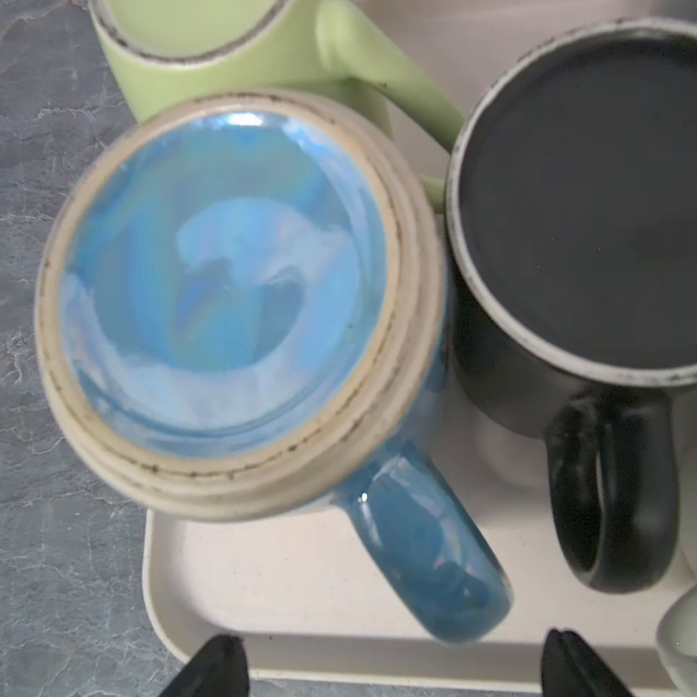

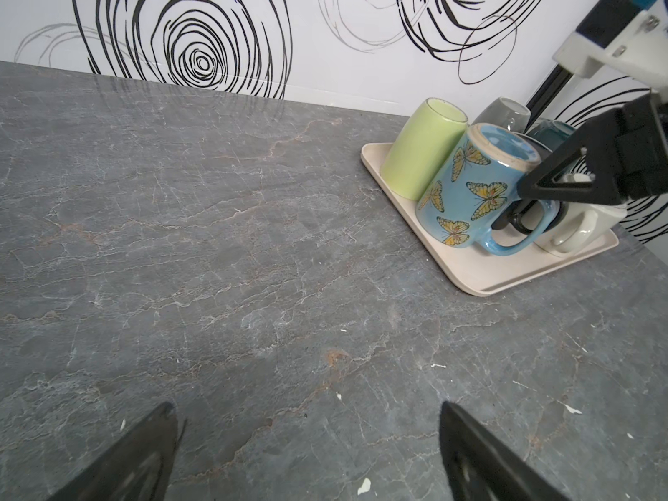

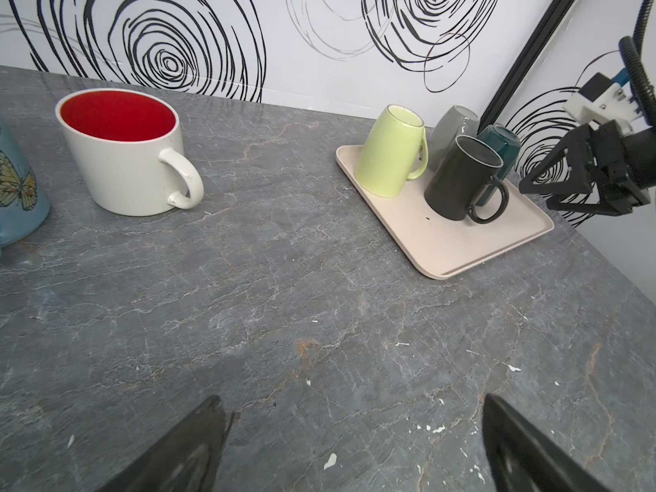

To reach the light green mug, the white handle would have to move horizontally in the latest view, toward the right.
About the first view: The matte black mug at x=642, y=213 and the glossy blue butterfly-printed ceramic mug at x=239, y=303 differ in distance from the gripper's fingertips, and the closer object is the glossy blue butterfly-printed ceramic mug.
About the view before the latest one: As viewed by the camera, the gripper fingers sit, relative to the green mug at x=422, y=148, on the left.
